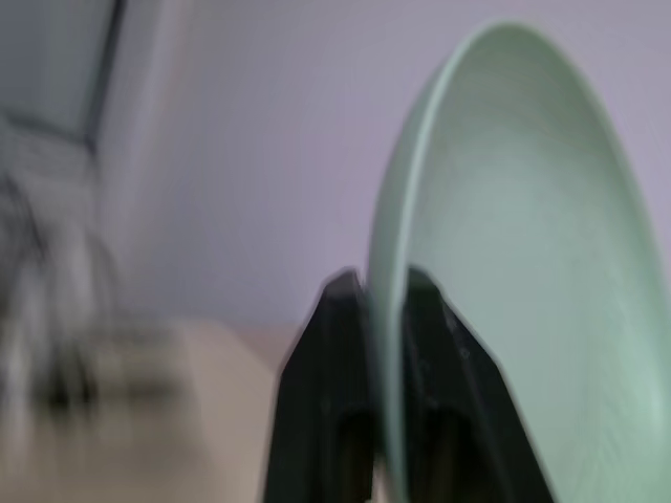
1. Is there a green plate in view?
Yep
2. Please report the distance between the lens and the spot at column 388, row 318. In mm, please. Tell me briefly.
Maybe 71 millimeters.
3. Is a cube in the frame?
Nope
